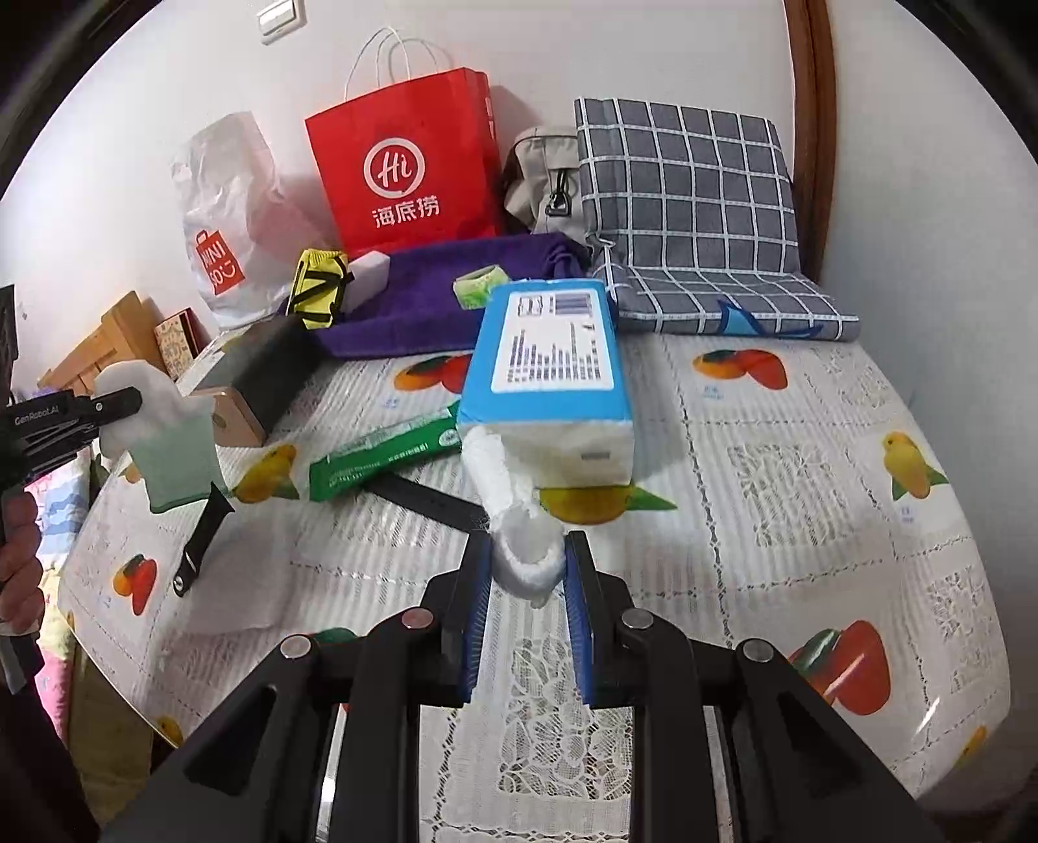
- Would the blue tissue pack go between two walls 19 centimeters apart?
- Yes
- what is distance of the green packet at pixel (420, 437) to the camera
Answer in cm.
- About 26.4 centimeters from the camera.
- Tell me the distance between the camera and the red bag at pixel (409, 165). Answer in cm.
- It's roughly 39.9 centimeters from the lens.
